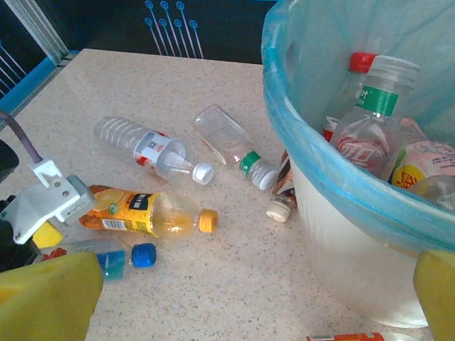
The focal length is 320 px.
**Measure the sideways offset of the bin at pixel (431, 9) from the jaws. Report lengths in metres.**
right by 0.166

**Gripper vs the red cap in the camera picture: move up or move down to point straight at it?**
up

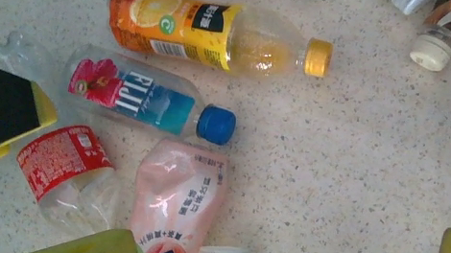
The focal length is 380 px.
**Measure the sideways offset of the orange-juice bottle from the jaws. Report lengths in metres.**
left by 0.031

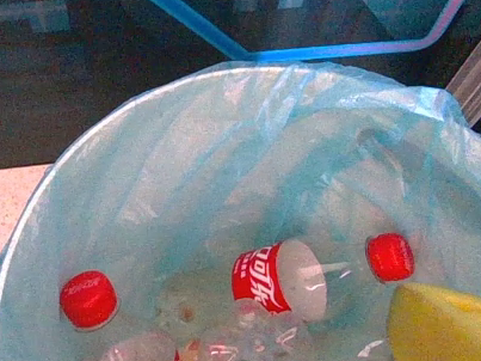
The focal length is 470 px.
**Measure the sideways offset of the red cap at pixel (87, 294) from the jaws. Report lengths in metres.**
left by 0.052

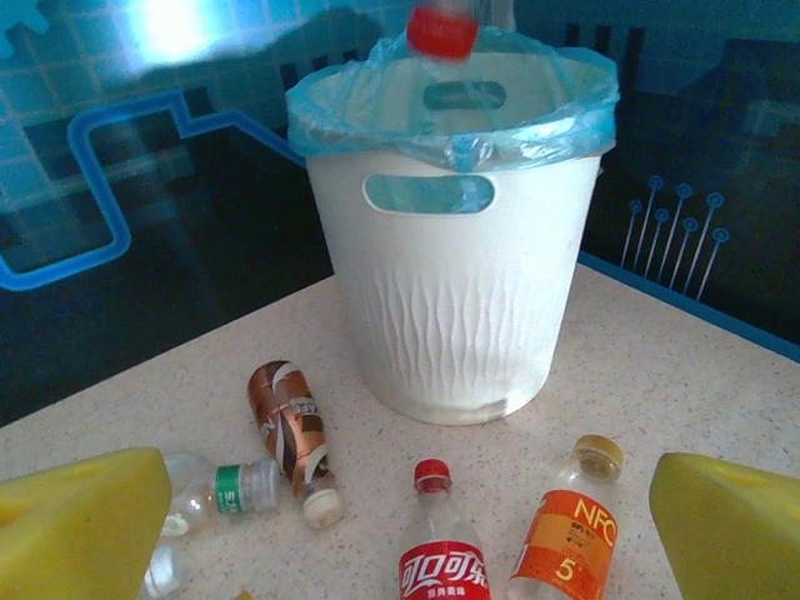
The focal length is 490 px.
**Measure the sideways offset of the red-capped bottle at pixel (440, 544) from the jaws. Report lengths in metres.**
right by 0.024

